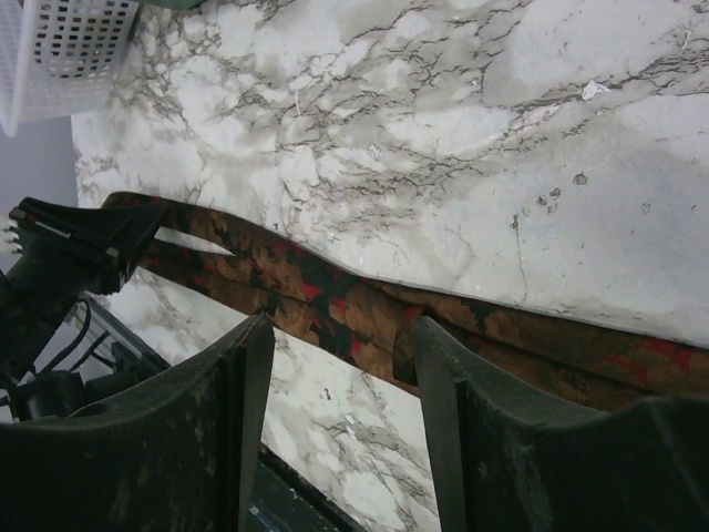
How much farther the spot at pixel (30, 111) is than the spot at pixel (578, 104) from the camera: twenty-eight centimetres.
The real-world distance between the spot at pixel (492, 252) and the spot at pixel (578, 104) is approximately eight centimetres.
Relative to the camera, the spot at pixel (544, 108) sits at a depth of twenty centimetres.
Looking through the camera, the spot at pixel (492, 252) is about twenty-three centimetres away.
The distance between the lens and the spot at pixel (245, 492) is eleven centimetres.
